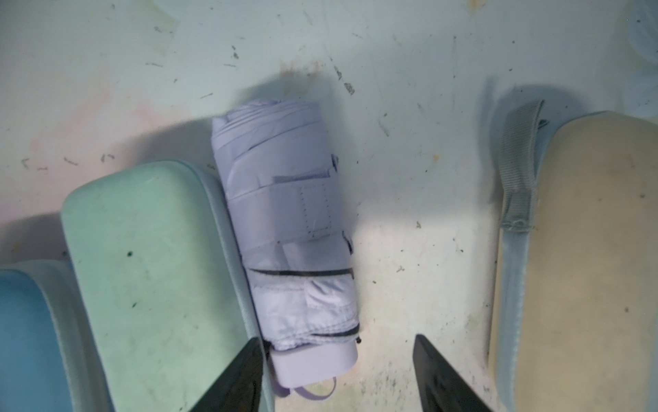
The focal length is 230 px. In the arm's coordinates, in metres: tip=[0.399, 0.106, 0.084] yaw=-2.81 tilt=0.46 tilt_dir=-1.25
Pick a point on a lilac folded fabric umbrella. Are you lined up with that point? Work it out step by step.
Lilac folded fabric umbrella: pixel (284, 213)
Where the gripper would land: (333, 307)
Offset right in the picture ≈ -0.027 m
Offset up in the picture ≈ 0.051 m
Picture right, in the arm's axes = (cos(yaw), sin(yaw)) = (cos(-2.81), sin(-2.81)) = (-0.946, -0.326)
Picture up, in the arm's axes = (-sin(yaw), cos(yaw)) = (0.326, -0.946)
Move = offset right * picture right + offset up * picture up = -0.027 * (-0.946, -0.326) + 0.051 * (0.326, -0.946) = (0.042, -0.039) m
Goal = tip + move = (0.399, 0.106) + (0.042, -0.039) = (0.441, 0.067) m
Distance to move = sqrt(0.042^2 + (-0.039)^2) = 0.057 m
Lined up (within 0.02 m)? 0.057 >= 0.02, so no
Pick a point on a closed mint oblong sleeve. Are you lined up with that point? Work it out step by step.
Closed mint oblong sleeve: pixel (149, 250)
Where the gripper would land: (333, 307)
Offset right in the picture ≈ -0.095 m
Offset up in the picture ≈ 0.033 m
Picture right, in the arm's axes = (cos(yaw), sin(yaw)) = (cos(-2.81), sin(-2.81)) = (-0.946, -0.326)
Picture up, in the arm's axes = (-sin(yaw), cos(yaw)) = (0.326, -0.946)
Move = offset right * picture right + offset up * picture up = -0.095 * (-0.946, -0.326) + 0.033 * (0.326, -0.946) = (0.101, 0.000) m
Goal = tip + move = (0.399, 0.106) + (0.101, 0.000) = (0.500, 0.106) m
Distance to move = sqrt(0.101^2 + 0.000^2) = 0.101 m
Lined up (within 0.02 m)? 0.101 >= 0.02, so no
